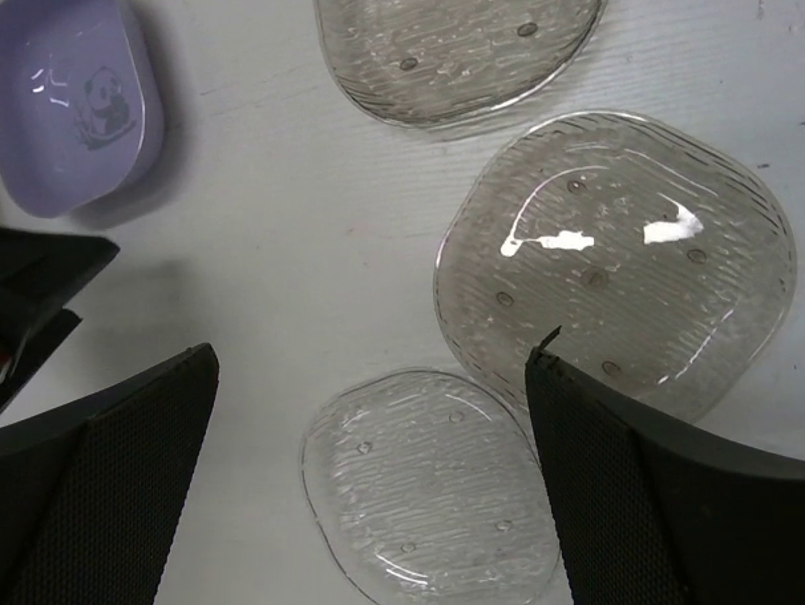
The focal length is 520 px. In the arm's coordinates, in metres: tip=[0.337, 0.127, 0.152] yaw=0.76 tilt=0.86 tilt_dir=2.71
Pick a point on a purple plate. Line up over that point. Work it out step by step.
Purple plate: at (65, 83)
Going straight down, the gripper lands at: (483, 306)
Gap right in the picture ≈ -0.300 m
Gap up in the picture ≈ 0.143 m
Picture right, in the arm's axes = (cos(yaw), sin(yaw)) = (cos(0.76), sin(0.76)) = (0.725, 0.689)
Picture up, in the arm's axes = (-sin(yaw), cos(yaw)) = (-0.689, 0.725)
Move = gap right · picture right + gap up · picture up = -0.300 · (0.725, 0.689) + 0.143 · (-0.689, 0.725) = (-0.316, -0.103) m
Goal = tip + move = (0.337, 0.127) + (-0.316, -0.103) = (0.021, 0.024) m
Length of the move = √((-0.316)² + (-0.103)²) = 0.332 m
Lined up already (within 0.02 m)? 0.332 ≥ 0.02, so no
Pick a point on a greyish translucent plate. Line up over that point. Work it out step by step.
Greyish translucent plate: at (611, 229)
Going straight down, the gripper lands at: (483, 306)
Gap right in the picture ≈ 0.061 m
Gap up in the picture ≈ 0.040 m
Picture right, in the arm's axes = (cos(yaw), sin(yaw)) = (cos(0.76), sin(0.76)) = (0.725, 0.689)
Picture up, in the arm's axes = (-sin(yaw), cos(yaw)) = (-0.689, 0.725)
Move = gap right · picture right + gap up · picture up = 0.061 · (0.725, 0.689) + 0.040 · (-0.689, 0.725) = (0.017, 0.071) m
Goal = tip + move = (0.337, 0.127) + (0.017, 0.071) = (0.354, 0.198) m
Length of the move = √(0.017² + 0.071²) = 0.073 m
Lined up already (within 0.02 m)? 0.073 ≥ 0.02, so no
